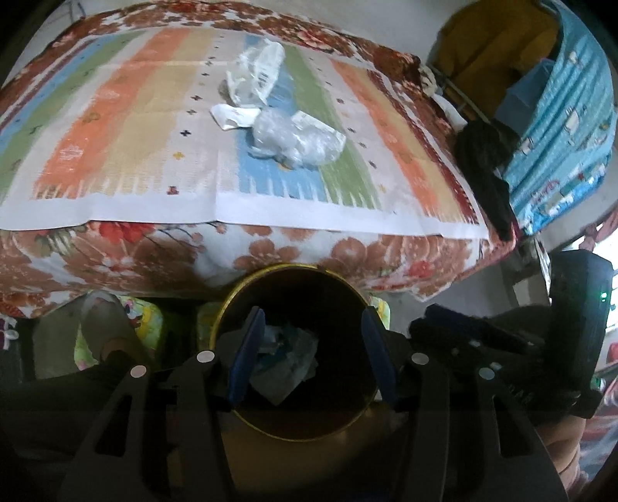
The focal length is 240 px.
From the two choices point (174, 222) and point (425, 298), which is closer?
point (174, 222)

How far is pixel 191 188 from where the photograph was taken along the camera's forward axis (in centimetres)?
24.0

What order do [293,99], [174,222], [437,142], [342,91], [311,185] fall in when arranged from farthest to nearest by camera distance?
[437,142]
[342,91]
[293,99]
[311,185]
[174,222]

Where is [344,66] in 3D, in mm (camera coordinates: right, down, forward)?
(127, -746, 714)

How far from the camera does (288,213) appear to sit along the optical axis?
28.8 centimetres

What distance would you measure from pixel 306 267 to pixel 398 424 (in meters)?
0.314

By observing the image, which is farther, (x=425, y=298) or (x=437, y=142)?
(x=425, y=298)

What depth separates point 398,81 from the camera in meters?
0.888

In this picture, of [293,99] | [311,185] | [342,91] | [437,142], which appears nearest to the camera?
[311,185]

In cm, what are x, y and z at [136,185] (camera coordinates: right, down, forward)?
(-20.5, -8.1, 21.1)

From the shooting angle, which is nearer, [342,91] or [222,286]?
[222,286]

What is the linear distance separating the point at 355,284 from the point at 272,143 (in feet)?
1.057

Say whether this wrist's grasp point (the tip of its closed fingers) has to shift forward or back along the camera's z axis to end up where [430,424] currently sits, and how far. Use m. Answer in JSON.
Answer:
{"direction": "back", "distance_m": 0.083}

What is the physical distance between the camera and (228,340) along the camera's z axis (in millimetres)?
91

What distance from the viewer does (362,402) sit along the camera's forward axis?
28.9 cm

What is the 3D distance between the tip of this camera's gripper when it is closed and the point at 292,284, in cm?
24.3

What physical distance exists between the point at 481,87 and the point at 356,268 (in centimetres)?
122.9

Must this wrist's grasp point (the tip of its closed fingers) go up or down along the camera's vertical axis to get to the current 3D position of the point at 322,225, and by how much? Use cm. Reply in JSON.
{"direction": "up", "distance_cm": 7.4}

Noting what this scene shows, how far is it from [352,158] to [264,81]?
0.209 metres

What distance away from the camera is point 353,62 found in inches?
30.56

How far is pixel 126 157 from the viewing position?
0.217 m

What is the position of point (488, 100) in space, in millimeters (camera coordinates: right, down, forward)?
(869, -769, 735)

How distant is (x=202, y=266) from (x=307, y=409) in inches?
10.92

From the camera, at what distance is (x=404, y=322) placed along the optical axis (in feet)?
3.399

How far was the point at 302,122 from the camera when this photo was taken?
0.349 metres

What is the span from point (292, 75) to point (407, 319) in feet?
3.557

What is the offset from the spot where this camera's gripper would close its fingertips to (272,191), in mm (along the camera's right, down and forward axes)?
(-49, -114, 153)
